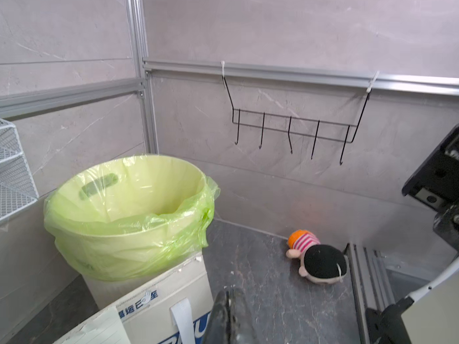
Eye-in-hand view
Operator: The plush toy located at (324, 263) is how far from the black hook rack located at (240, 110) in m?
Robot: Roughly 0.464 m.
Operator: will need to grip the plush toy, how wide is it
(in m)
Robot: roughly 0.097 m
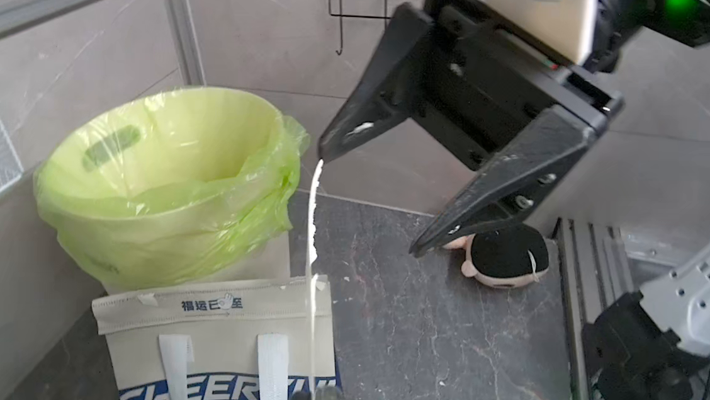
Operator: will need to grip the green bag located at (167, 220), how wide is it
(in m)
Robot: roughly 0.282 m
